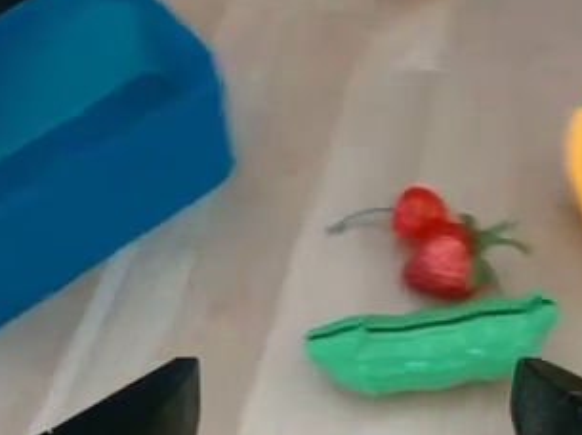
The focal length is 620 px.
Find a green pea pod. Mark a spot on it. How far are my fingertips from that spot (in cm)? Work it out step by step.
Where the fingertips would meet: pixel (360, 391), depth ≈ 11.0 cm
Green pea pod: pixel (436, 350), depth ≈ 22.3 cm
Ahead = object depth − fingertip depth = 22.3 − 11.0 = 11.3 cm
Right of the fingertips ≈ 3.8 cm
Down from the fingertips ≈ 0.5 cm
Straight-line distance = √(ahead² + right² + down²) = √(11.3² + 3.8² + 0.5²) = 11.9 cm
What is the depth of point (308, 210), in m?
0.30
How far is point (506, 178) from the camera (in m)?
0.29
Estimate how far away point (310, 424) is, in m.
0.24
